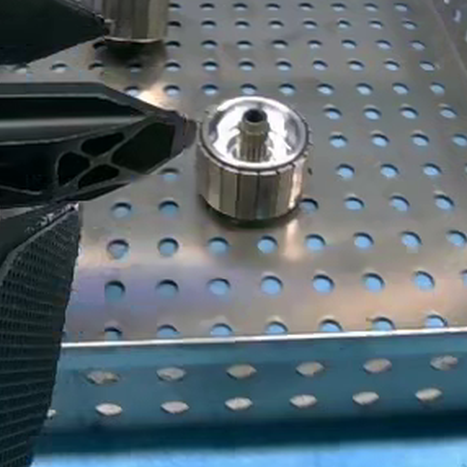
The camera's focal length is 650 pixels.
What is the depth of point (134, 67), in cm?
27.4
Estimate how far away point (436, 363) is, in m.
0.152
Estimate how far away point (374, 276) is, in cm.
20.1
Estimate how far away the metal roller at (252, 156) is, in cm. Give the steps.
True span ≈ 4.1 cm
Endpoints: (249, 221), (255, 97)
Span in pixels = √((255 - 249)² + (221 - 97)²) = 124 px
Distance from the camera = focal length · true span / span in pixels = 650 · 4.1 / 124 = 21.5 cm
